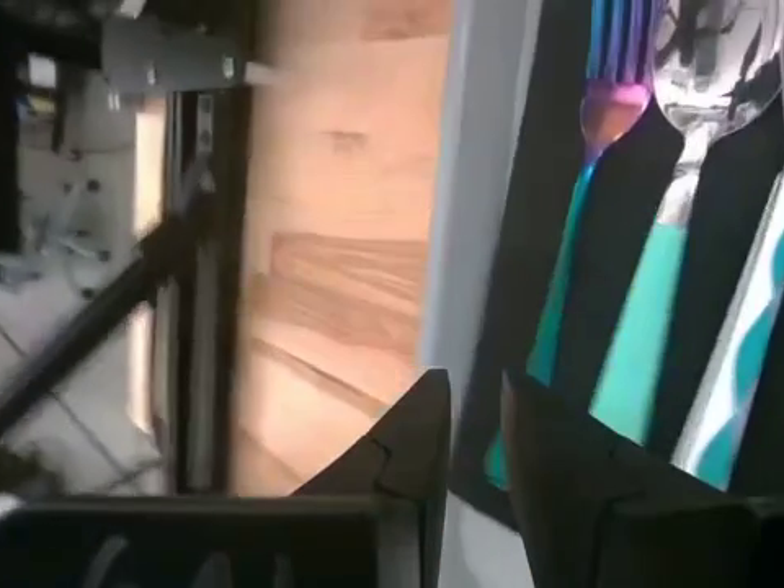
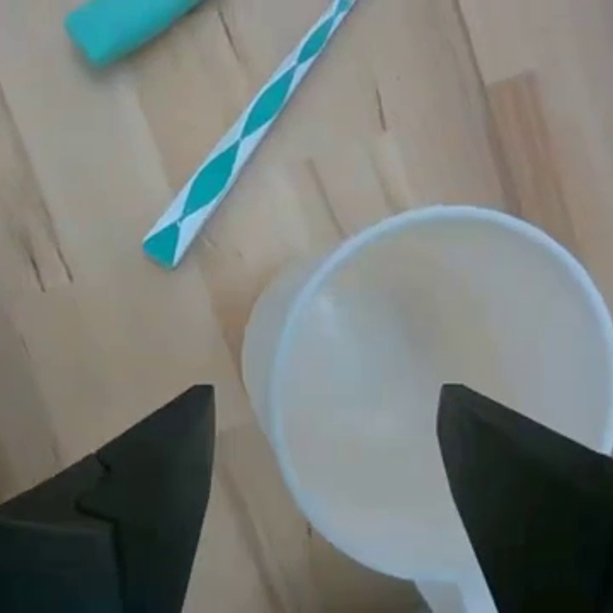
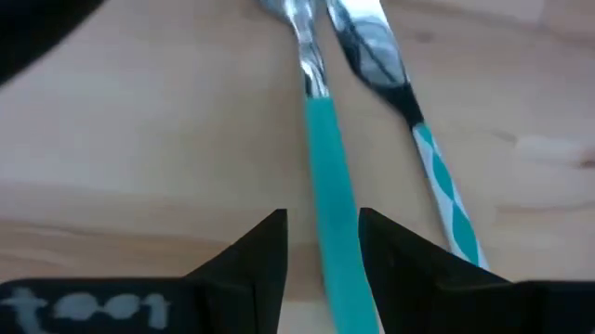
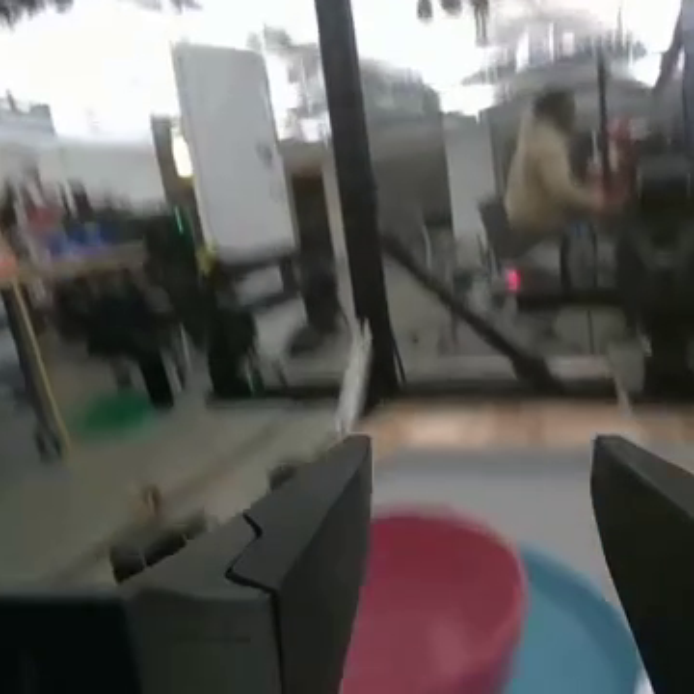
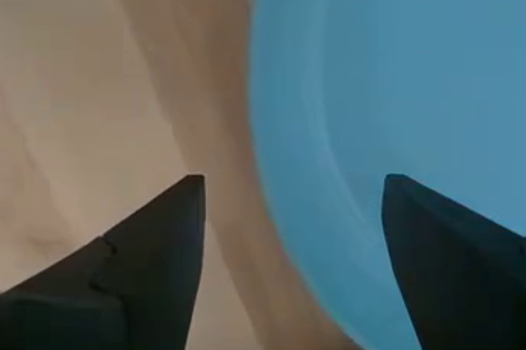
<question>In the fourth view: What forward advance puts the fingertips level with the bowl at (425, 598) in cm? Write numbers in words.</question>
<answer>nineteen centimetres</answer>
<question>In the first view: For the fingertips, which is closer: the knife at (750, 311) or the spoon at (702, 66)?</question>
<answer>the knife</answer>
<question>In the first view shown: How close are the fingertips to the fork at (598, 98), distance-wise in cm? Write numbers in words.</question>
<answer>twelve centimetres</answer>
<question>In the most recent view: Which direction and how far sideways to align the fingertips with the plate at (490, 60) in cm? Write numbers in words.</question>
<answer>right: eight centimetres</answer>
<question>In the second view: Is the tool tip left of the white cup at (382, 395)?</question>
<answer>yep</answer>
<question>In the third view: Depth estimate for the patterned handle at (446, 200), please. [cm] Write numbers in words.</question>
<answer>fourteen centimetres</answer>
